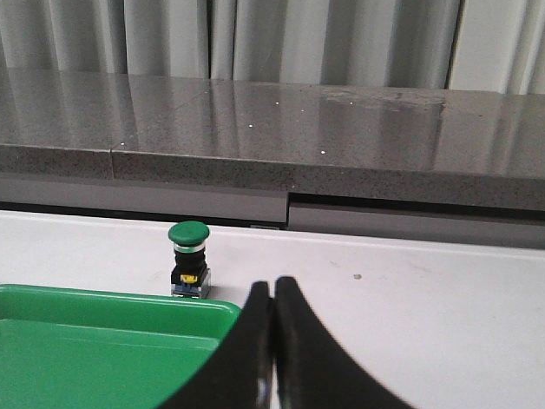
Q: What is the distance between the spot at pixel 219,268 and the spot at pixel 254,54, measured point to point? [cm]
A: 63.7 cm
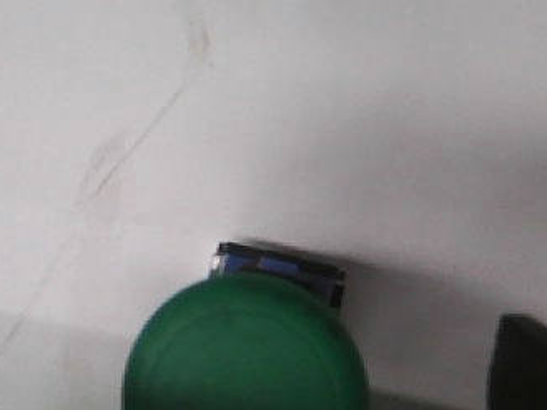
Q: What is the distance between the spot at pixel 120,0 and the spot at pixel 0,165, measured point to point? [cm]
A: 5.2 cm
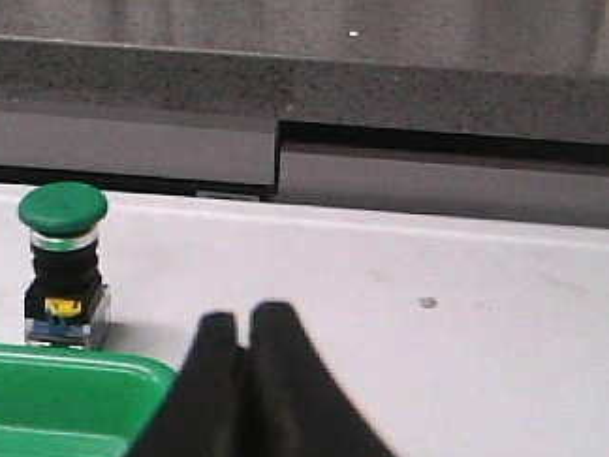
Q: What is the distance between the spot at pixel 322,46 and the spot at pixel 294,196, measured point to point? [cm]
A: 9.7 cm
